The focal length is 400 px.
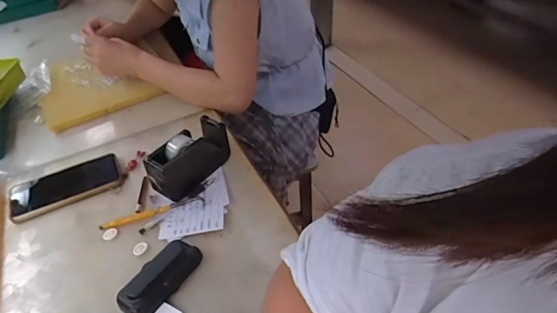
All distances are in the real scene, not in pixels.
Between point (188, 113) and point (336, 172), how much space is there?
1109 mm

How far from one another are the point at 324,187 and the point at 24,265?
4.380 feet

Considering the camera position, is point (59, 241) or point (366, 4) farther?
point (366, 4)

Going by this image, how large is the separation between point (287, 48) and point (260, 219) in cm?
45.9

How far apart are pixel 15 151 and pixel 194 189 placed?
36.8 centimetres

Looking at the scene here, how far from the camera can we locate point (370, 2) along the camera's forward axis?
8.904ft

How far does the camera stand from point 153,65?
791 mm

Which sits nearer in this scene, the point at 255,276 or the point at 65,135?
the point at 255,276

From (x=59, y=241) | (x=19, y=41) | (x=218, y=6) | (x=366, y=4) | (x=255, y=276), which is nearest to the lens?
(x=255, y=276)

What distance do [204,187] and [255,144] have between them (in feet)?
1.14

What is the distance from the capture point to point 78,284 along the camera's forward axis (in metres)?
0.51

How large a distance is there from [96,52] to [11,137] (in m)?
0.22

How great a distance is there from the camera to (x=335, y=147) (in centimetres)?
178.9

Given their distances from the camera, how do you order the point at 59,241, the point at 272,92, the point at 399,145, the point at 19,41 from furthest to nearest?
the point at 399,145 > the point at 19,41 > the point at 272,92 > the point at 59,241

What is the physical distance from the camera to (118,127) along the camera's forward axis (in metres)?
0.77

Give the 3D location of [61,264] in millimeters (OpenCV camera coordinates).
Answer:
(-293, 145, 539)

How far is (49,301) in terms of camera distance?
49.8 cm

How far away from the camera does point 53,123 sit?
2.536 ft

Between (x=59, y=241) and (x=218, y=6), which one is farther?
(x=218, y=6)

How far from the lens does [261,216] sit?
1.873 feet

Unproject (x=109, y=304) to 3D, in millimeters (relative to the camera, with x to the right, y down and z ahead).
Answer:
(-208, 183, 492)

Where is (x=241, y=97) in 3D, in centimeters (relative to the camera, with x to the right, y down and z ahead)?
(-7.1, -11.5, 77.8)

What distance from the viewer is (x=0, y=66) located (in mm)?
857
